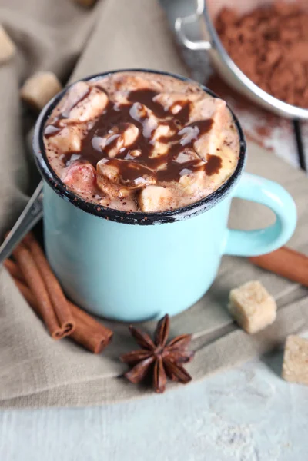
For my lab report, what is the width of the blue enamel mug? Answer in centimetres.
10 centimeters

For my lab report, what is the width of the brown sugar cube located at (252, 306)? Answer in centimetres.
2 centimeters

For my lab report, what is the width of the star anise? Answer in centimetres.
3 centimeters

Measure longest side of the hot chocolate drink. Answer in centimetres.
8 centimeters

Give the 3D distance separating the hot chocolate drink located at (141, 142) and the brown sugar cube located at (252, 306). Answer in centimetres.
9 centimeters

